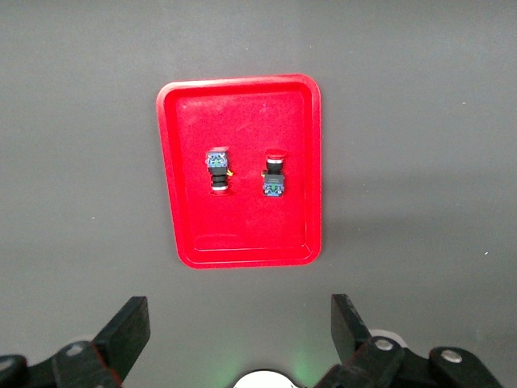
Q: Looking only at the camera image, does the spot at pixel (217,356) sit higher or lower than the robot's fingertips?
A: Lower.
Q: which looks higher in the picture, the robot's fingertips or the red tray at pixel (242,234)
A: The red tray at pixel (242,234).
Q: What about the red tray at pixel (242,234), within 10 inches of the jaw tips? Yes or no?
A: No.
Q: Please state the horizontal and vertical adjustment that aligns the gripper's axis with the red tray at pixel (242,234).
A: Left: 1.0 inches, down: 1.8 inches.
